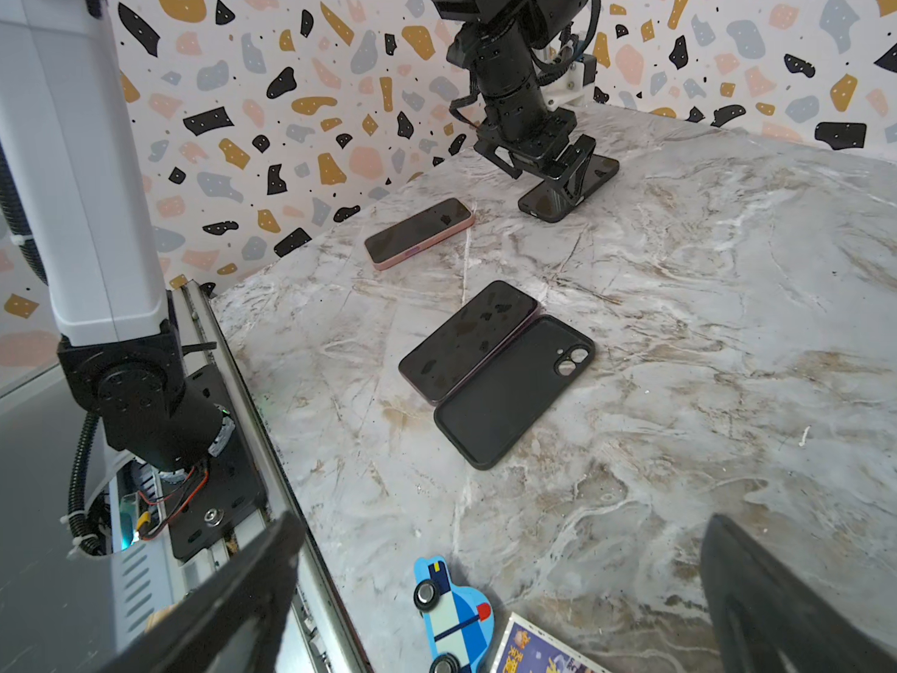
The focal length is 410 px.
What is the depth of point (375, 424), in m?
0.375
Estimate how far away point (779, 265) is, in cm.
41.3
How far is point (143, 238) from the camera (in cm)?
27.2
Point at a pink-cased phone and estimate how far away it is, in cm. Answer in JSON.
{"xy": [418, 232], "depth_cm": 55.8}
